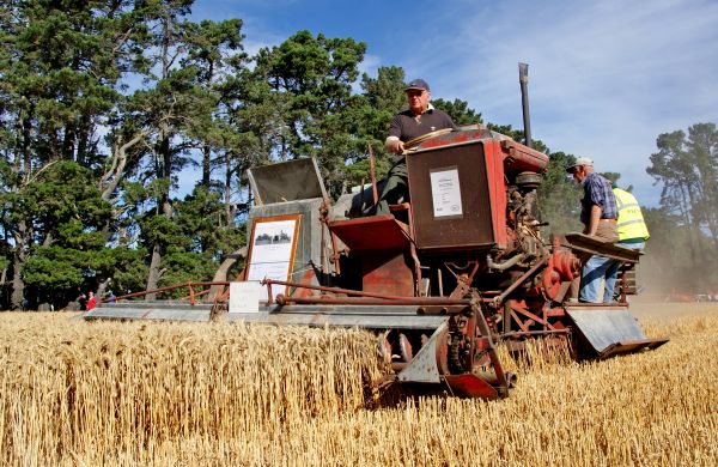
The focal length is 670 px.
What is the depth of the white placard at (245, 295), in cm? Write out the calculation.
Edge pixels: (229, 296), (261, 296)
Actual size ≈ 30.2 cm
Size in pixels = 261 - 229 = 32 px
Distance = focal length * actual size / size in pixels = 670 * 30.2 / 32 = 632.3 cm
